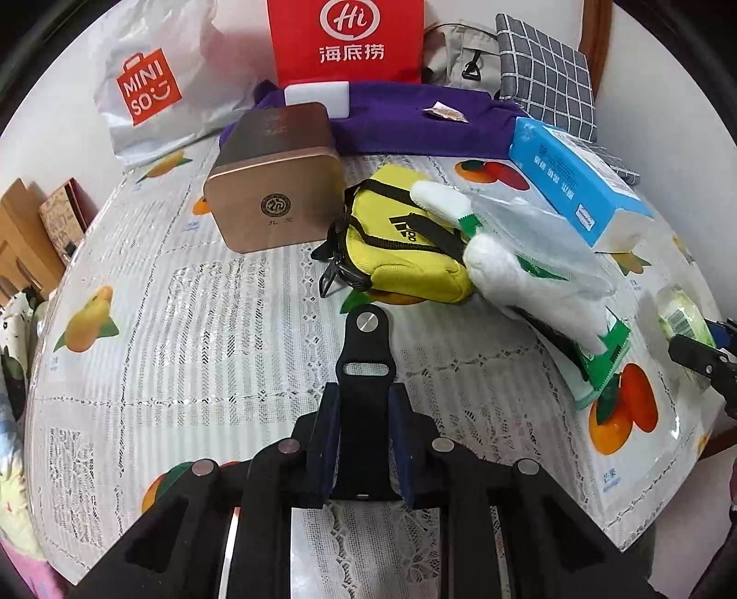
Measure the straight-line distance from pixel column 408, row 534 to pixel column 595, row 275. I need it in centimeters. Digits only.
14
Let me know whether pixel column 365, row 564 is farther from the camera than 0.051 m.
yes
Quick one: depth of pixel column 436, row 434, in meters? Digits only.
0.09
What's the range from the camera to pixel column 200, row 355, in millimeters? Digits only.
137
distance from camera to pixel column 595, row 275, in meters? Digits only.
0.10
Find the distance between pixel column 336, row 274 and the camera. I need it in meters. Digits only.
0.16
